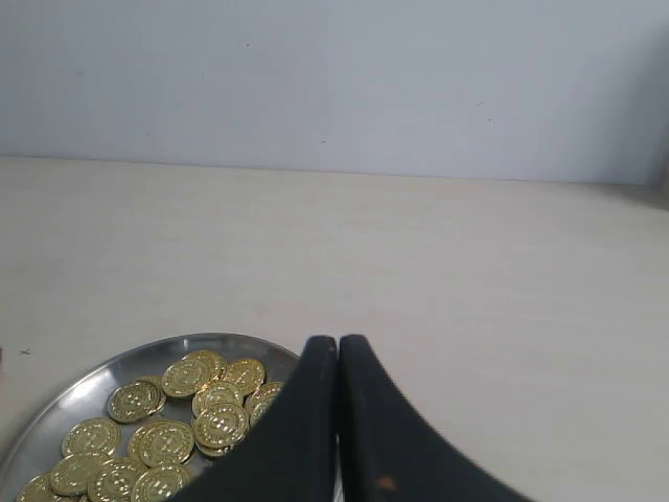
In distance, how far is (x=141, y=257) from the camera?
528mm

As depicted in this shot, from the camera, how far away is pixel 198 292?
47.7 centimetres

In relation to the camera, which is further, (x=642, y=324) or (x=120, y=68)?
(x=120, y=68)

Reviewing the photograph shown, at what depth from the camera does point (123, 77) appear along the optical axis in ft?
2.173

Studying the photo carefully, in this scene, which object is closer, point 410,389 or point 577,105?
point 410,389

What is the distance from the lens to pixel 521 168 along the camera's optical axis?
661mm

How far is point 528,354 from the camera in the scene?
407 mm

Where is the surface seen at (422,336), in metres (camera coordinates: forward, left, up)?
(0.423, -0.074, -0.087)

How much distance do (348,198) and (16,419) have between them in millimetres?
410

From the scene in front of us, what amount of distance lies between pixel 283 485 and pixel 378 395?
0.097 ft

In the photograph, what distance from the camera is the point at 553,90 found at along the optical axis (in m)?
0.594

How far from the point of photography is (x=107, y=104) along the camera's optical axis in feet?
2.265

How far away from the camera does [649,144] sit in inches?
24.65

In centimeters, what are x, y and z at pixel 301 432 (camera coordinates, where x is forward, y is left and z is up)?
(7.6, 0.5, -3.0)

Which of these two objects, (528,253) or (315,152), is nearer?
(528,253)

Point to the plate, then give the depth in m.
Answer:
[110,368], 0.379 m

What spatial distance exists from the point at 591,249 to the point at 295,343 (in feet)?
1.086

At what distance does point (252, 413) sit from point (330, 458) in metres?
0.296
